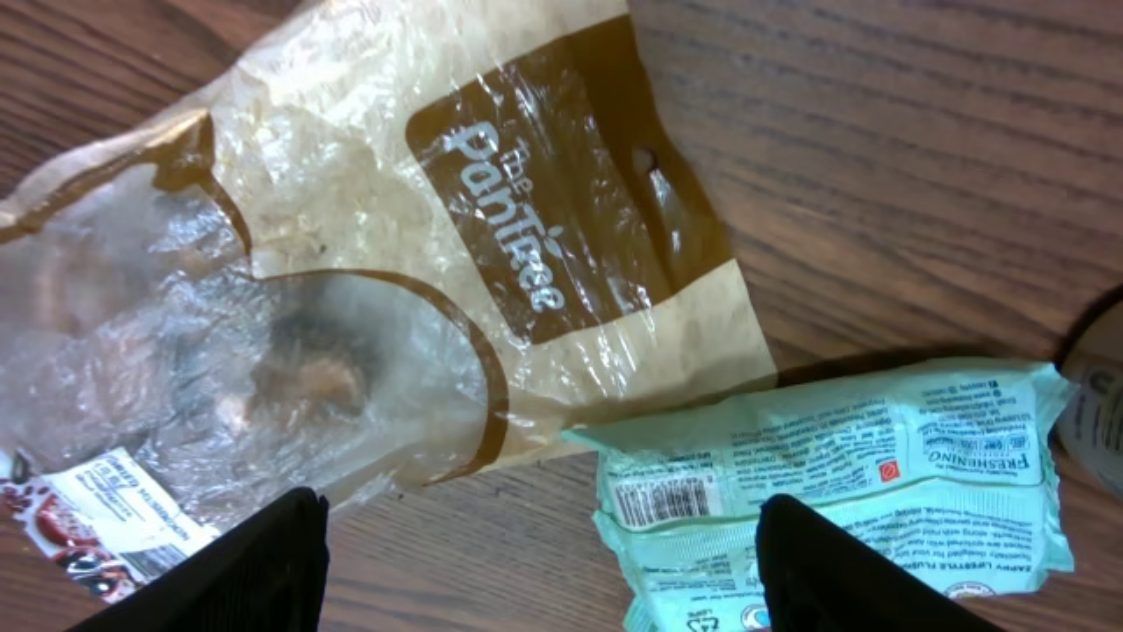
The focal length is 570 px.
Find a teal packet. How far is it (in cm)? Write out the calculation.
Pixel: (906, 448)
Endpoints: (599, 528), (1053, 466)
Span in the image = √((1053 − 599)² + (528 − 466)²) = 458 px
Real span ≈ 11.7 cm
Distance = focal length × real span / span in the image = 570 × 11.7 / 458 = 14.6 cm
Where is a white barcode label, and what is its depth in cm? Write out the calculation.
Pixel: (653, 501)
Endpoints: (617, 506), (718, 499)
Span in the image = √((718 − 617)² + (506 − 499)²) = 101 px
Real span ≈ 2.8 cm
Distance = focal length × real span / span in the image = 570 × 2.8 / 101 = 15.8 cm
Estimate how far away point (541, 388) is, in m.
0.164
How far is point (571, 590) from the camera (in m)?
0.198
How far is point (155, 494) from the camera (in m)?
0.153
